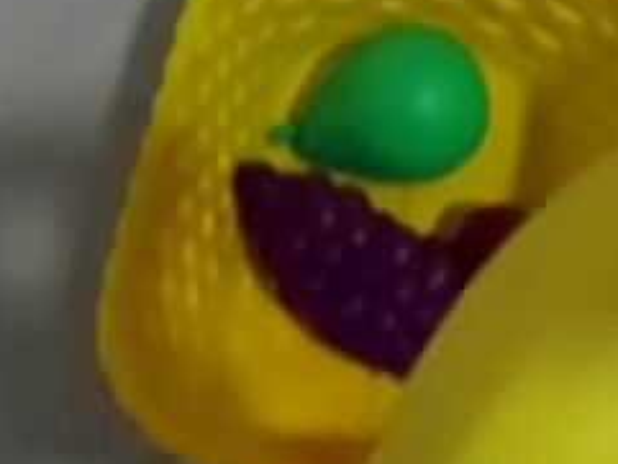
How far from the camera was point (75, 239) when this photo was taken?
18.33 inches

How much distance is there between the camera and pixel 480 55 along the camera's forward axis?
451 millimetres

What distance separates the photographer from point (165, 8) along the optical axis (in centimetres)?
49.2

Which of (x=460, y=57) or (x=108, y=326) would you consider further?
(x=460, y=57)

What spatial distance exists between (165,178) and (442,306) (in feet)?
0.392

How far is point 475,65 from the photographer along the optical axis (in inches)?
16.65

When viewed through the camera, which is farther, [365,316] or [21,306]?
[21,306]

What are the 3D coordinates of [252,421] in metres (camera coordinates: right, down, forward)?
(-0.023, 0.075, 0.391)

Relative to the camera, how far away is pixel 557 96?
0.434 metres

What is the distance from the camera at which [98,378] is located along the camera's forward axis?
44.8cm

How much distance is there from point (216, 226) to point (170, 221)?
4.3 centimetres

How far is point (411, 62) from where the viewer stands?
0.416m

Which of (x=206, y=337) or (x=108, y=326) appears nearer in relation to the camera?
(x=108, y=326)

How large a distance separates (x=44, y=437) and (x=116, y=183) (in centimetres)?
12.4

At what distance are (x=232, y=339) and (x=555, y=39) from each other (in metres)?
0.191

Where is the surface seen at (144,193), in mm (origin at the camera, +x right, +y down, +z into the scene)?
(-58, -14, 351)

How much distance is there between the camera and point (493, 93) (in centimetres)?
45.1

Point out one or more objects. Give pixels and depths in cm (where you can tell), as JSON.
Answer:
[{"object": "green pear", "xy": [396, 101], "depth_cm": 41.7}, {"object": "basket", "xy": [170, 234], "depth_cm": 38.0}, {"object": "banana", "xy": [588, 388]}]
